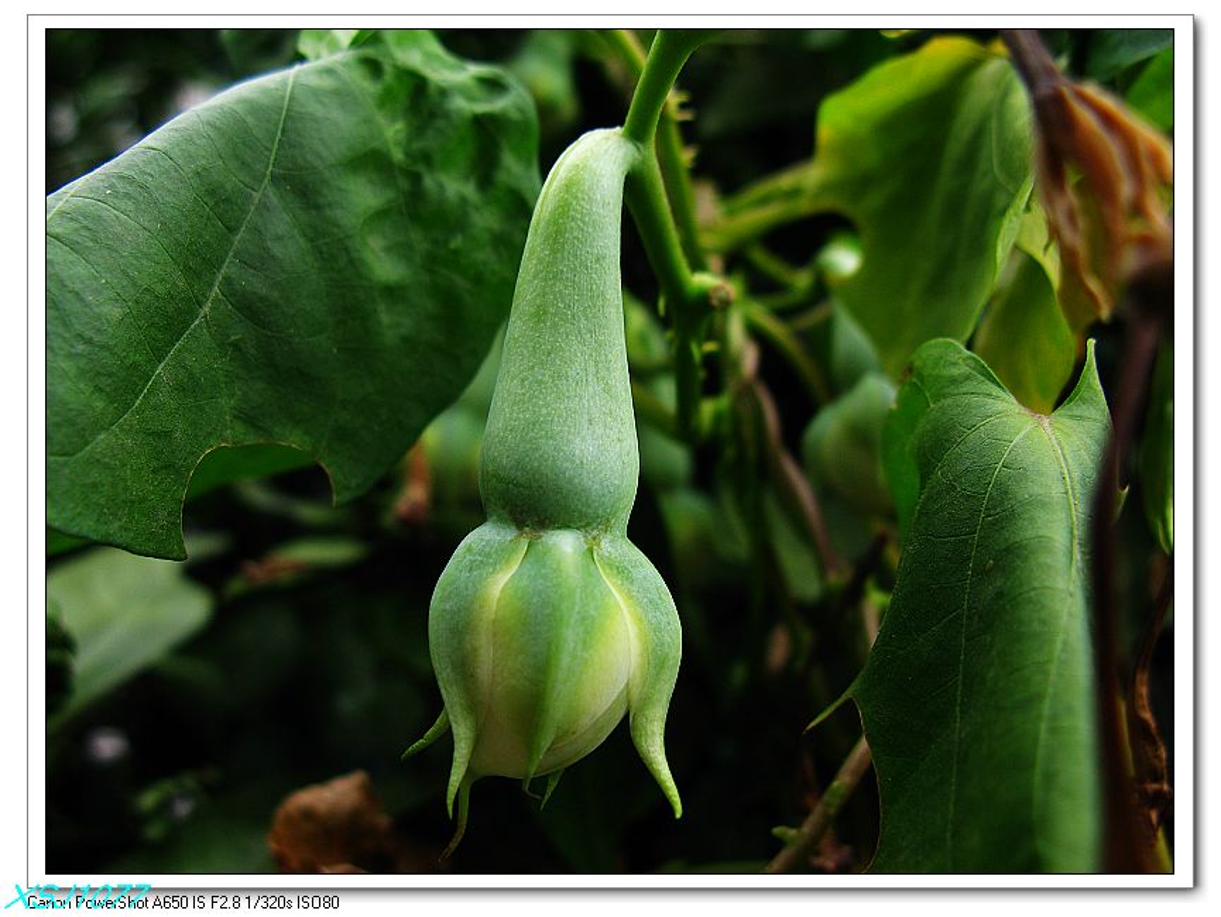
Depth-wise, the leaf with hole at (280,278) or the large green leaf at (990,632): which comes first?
The large green leaf

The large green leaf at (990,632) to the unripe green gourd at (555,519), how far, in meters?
Approximately 0.03 meters

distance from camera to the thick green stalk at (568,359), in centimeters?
Approximately 10 centimeters

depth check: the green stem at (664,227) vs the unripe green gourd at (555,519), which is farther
The green stem

